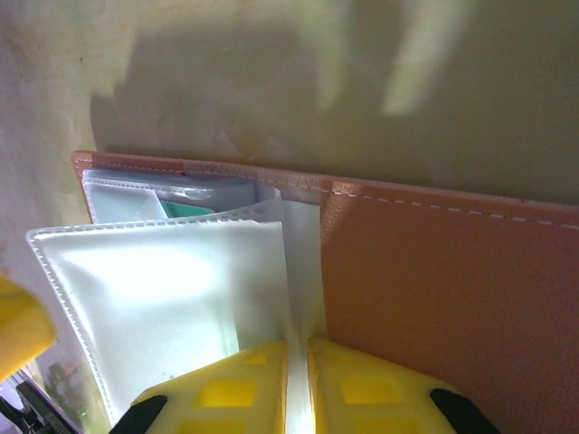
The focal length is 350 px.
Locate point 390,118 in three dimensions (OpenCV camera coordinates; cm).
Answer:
(1.7, -1.7, 6.2)

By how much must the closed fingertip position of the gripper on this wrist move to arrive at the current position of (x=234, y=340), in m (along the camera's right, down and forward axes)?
(-0.018, -0.002, 0.005)

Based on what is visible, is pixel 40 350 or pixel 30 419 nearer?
pixel 40 350

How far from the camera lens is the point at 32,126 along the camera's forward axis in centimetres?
15.2

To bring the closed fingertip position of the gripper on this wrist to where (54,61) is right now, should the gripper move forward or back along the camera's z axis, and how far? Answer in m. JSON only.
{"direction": "forward", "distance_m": 0.029}

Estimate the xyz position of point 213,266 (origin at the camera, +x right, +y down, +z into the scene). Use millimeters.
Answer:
(-20, 12, 88)

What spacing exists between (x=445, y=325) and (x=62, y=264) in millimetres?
112

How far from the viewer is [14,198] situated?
0.198m

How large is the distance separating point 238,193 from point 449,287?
49mm

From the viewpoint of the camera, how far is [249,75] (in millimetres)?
77

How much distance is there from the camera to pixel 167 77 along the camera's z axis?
0.092 m

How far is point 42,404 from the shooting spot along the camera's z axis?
0.367 m

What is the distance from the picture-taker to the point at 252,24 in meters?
0.072

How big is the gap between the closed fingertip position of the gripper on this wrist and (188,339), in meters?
0.036

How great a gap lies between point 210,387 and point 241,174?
0.156 ft

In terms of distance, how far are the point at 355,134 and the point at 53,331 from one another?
0.306ft

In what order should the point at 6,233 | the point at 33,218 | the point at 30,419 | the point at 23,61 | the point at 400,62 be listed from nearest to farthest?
1. the point at 400,62
2. the point at 23,61
3. the point at 33,218
4. the point at 6,233
5. the point at 30,419

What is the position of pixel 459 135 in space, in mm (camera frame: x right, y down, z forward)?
(27, -13, 57)

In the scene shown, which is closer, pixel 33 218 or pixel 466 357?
pixel 466 357

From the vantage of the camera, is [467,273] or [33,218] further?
[33,218]

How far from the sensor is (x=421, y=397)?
0.061 m

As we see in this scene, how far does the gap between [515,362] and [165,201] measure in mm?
83

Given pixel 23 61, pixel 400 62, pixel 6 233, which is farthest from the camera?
pixel 6 233

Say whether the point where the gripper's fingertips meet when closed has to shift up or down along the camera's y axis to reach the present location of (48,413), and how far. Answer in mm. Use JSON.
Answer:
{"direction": "down", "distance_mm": 165}

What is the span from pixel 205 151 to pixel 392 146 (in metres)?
0.050

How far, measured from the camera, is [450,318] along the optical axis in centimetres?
6.7

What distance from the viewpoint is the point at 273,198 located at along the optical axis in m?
0.080
